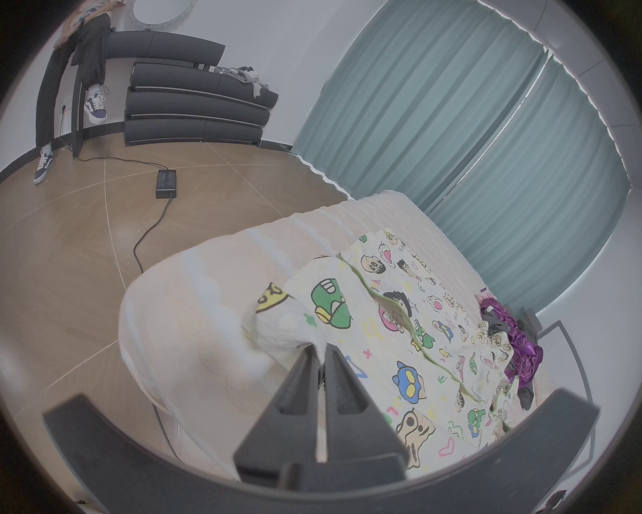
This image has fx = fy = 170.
Prompt: I want to know how far the surface at column 383, row 276 is from the surface at column 449, row 217. In metres, please. Just the number.
Response: 1.561

Prompt: Not the pixel distance, the real one: how far is the surface at column 478, row 211 from the surface at column 181, row 124? In metres, please. Just the number.
Response: 2.443

Prompt: How far into the scene is the surface at column 190, row 396, counting from the camera? In metres, please. Just the number.
Response: 0.067

Prompt: Check whether the distance from the camera to the surface at column 406, row 165 is below 0.6 meters. Return a boolean.
Response: False

Prompt: Find the depth of the surface at column 478, row 211. In metres, please. Just the number.
Response: 1.159

Prompt: Which one is more distant from the lens: the surface at column 449, row 217 or the surface at column 411, row 241?
Response: surface at column 449, row 217

